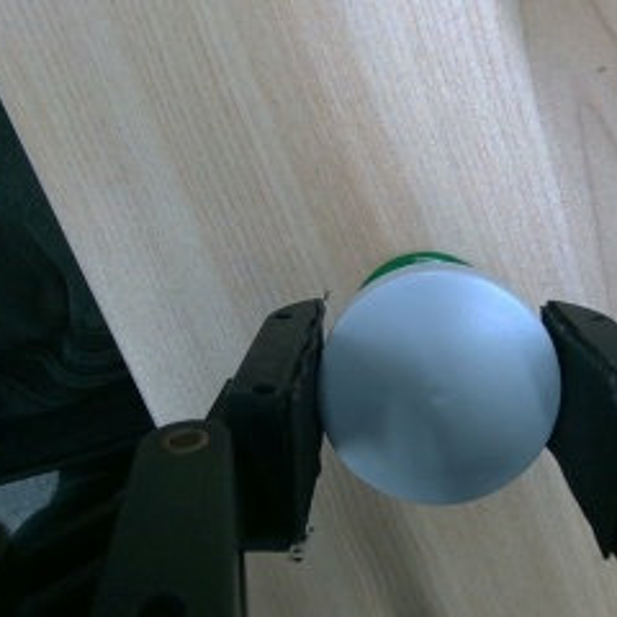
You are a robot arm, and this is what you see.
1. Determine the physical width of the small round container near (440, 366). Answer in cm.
3.7 cm.
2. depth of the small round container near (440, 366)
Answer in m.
0.084 m.
